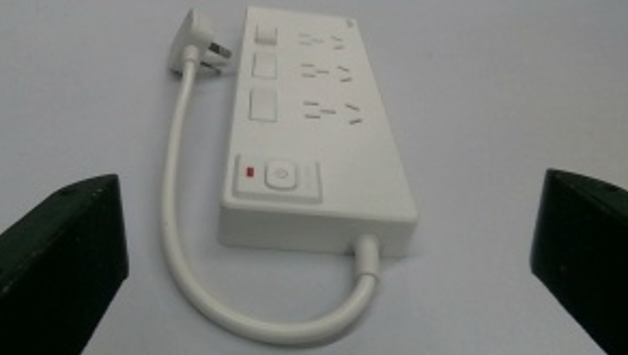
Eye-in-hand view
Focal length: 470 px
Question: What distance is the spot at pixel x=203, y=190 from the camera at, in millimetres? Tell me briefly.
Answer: The spot at pixel x=203, y=190 sits about 231 mm away.

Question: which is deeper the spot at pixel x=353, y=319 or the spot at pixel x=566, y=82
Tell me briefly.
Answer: The spot at pixel x=566, y=82 is the more distant one.

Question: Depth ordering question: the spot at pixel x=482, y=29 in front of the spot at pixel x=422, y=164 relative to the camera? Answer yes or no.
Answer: no

